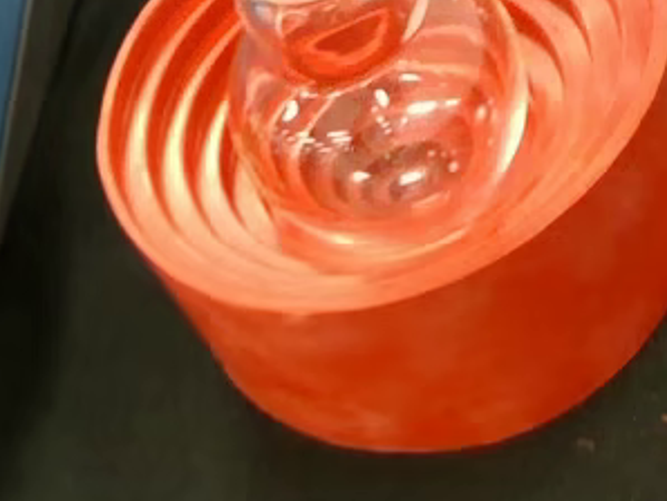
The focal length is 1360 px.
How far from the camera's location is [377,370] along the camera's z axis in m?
0.213

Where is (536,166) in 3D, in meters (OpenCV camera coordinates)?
(0.031, -0.013, 0.219)

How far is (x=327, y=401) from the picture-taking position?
226mm

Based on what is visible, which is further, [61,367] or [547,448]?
[61,367]

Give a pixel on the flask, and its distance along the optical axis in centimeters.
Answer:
(363, 74), 21.3 centimeters

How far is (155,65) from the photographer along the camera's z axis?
0.802ft

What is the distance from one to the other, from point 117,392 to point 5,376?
0.086ft

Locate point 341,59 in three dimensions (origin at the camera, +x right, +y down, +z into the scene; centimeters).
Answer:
(0.1, -2.9, 20.9)

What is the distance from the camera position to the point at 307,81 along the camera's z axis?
0.212 meters

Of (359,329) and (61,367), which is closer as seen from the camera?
(359,329)

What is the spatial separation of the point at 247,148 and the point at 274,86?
0.014 meters

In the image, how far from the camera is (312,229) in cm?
23.3

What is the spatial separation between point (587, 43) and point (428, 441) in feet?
0.228

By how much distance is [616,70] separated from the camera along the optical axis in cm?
21.7

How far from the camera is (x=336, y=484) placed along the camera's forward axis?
0.235m

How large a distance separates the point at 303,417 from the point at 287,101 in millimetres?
56

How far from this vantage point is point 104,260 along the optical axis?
0.914 ft
